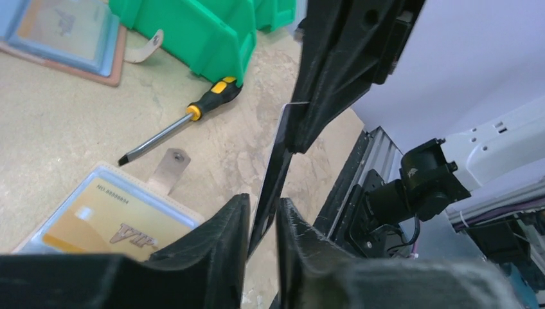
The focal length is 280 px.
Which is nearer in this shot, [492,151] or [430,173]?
[492,151]

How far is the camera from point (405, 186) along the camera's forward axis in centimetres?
39.1

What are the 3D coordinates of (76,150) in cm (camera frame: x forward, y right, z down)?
(22.2, -16.3, -0.5)

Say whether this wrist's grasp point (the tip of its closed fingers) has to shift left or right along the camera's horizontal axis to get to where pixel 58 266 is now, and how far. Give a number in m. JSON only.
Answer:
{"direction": "left", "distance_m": 0.018}

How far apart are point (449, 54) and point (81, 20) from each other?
62.4 centimetres

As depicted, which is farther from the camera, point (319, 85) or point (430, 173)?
point (430, 173)

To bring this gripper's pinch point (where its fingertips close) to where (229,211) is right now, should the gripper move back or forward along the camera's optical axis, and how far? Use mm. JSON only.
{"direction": "back", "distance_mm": 34}

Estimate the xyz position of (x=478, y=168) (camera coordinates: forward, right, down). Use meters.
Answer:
(0.328, 0.242, 0.014)

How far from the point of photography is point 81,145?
22.7cm

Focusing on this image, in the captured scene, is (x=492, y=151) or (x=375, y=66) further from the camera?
(x=492, y=151)

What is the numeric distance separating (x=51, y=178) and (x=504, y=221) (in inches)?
34.52

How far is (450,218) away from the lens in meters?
0.689

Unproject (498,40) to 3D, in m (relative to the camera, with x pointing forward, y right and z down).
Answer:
(0.515, 0.418, -0.218)

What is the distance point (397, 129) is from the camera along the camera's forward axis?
26.87 inches

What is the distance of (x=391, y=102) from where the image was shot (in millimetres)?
658

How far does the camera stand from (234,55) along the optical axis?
0.330 metres

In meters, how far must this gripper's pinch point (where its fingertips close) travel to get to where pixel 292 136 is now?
0.045

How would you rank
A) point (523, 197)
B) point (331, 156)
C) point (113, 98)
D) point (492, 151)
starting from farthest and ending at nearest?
point (523, 197), point (331, 156), point (492, 151), point (113, 98)

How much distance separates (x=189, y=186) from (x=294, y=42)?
1.562ft

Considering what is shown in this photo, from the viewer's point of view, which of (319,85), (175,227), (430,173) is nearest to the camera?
(319,85)

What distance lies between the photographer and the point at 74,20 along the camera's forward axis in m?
0.265

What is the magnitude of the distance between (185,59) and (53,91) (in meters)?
0.152

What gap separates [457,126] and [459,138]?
12.19 inches

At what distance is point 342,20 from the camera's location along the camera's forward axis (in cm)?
15.0

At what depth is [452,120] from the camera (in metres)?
0.615

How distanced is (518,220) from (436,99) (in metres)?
0.431

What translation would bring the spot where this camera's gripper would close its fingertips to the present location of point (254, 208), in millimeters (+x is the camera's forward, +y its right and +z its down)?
(166, -17, 35)
